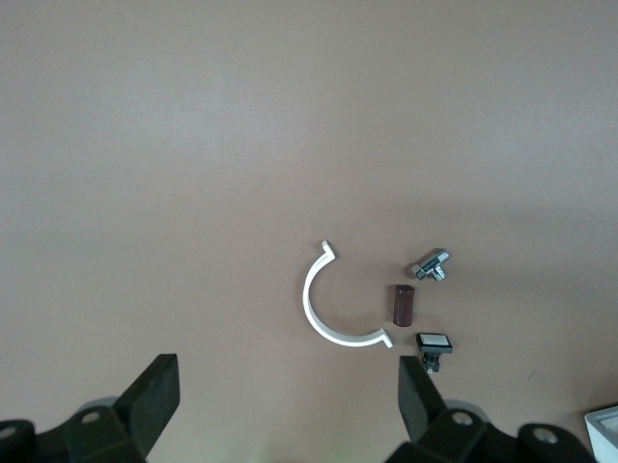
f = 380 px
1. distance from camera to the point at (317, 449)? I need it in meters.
Roughly 0.668 m.
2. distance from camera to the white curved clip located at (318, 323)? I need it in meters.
Roughly 0.601 m.
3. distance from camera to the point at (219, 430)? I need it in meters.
Roughly 0.671 m.
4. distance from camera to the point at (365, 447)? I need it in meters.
Roughly 0.661 m.
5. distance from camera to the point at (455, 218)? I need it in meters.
Roughly 0.572 m.
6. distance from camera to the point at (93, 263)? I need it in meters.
Roughly 0.620 m.
